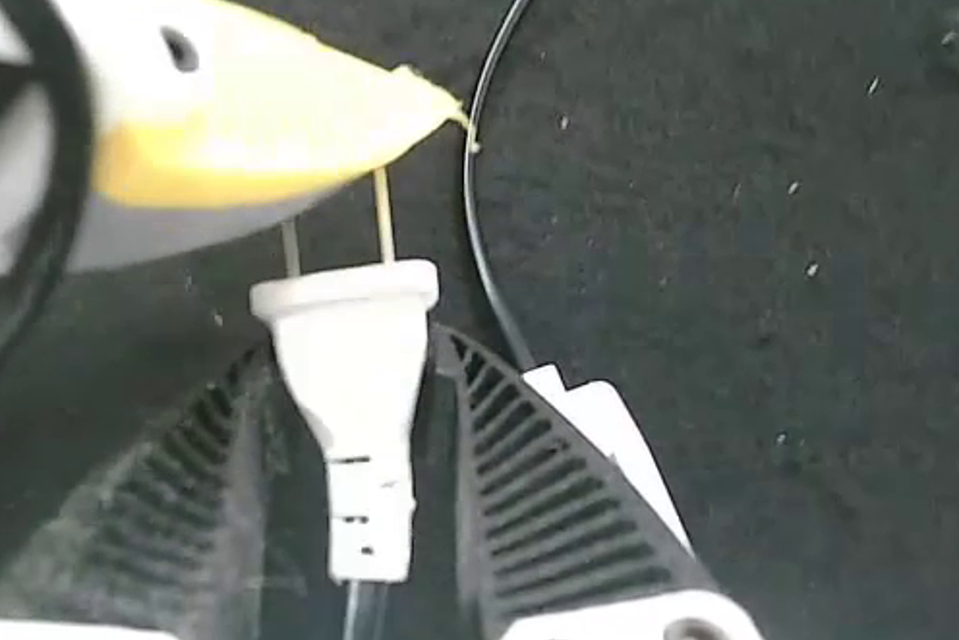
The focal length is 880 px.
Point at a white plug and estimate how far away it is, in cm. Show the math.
Pixel: (347, 325)
Edges: (345, 269), (345, 581)
Apparent size = 581 - 269 = 312 px
Physical size ≈ 4.0 cm
Depth = focal length * physical size / apparent size = 880 * 4.0 / 312 = 11.3 cm
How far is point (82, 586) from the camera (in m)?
0.081
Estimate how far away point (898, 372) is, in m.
0.225
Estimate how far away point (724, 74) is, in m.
0.243
